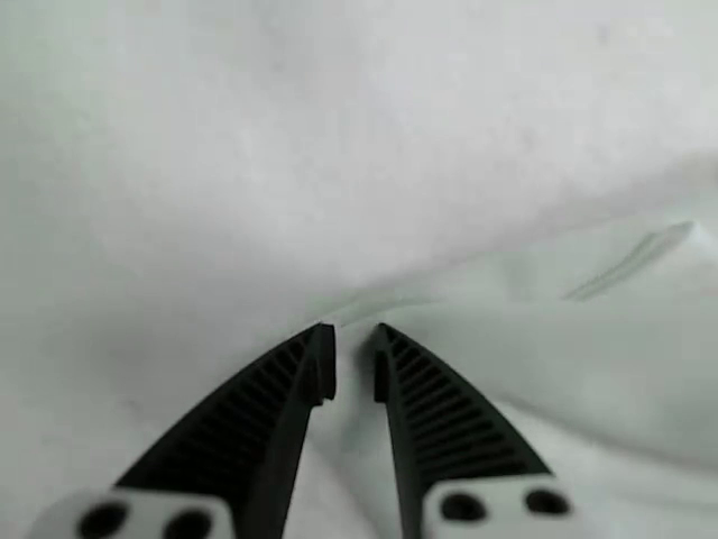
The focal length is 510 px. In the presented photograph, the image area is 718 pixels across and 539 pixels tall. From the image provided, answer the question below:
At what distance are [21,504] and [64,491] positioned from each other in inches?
0.61

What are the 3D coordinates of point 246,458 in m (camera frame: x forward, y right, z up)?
(0.087, -0.017, -0.033)

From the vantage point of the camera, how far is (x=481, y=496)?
0.076 m

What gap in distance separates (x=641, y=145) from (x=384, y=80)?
5.9cm

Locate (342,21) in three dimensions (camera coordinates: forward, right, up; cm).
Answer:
(10.5, -0.1, 4.9)

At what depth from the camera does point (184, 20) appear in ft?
0.341

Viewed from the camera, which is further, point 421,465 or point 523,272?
point 523,272

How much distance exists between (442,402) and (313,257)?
0.046 m

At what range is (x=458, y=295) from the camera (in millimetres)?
128

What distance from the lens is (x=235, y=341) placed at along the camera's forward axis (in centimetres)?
12.8

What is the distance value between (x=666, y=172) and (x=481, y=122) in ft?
0.145

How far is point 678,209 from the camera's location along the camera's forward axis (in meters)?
0.118

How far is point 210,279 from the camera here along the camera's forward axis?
0.122 metres

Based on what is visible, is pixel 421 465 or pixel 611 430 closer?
pixel 421 465

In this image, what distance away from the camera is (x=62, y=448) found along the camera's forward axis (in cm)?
13.9

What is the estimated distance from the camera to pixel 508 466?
84 mm

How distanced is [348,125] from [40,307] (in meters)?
0.086

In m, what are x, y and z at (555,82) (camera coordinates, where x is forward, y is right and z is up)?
(0.110, 0.045, 0.039)

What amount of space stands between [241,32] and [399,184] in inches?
1.83

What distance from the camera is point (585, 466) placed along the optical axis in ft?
0.462
